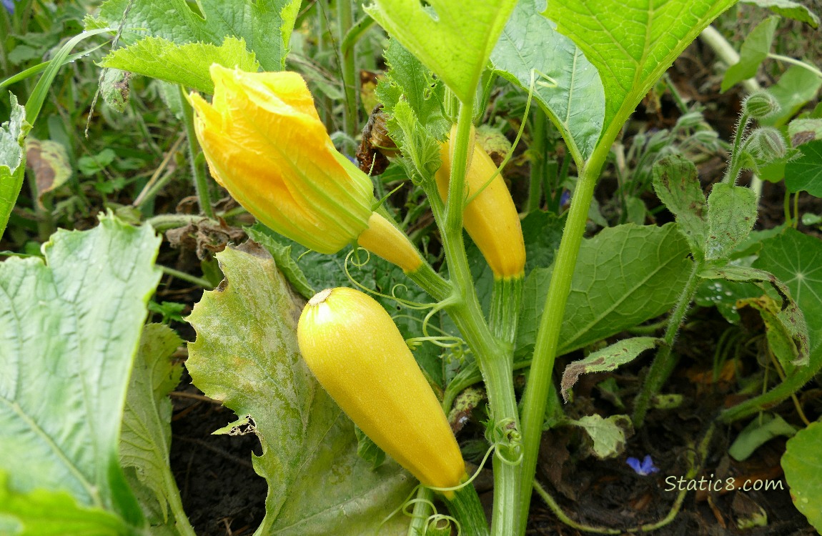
How far does the camera sit from the large green leaf near column 612, row 284? Answer in millimetres. Roughly is fine.
631 mm

Is it the case that the green stem near column 666, row 349 is closer to the camera than the yellow squash near column 379, row 383?
no

I want to know how far the squash flower petal near column 281, row 158 is from the camera. Answer in millimetres. Roughly is fine.
490 mm

Pixel column 588, row 256: less than 1000 mm from camera?
yes

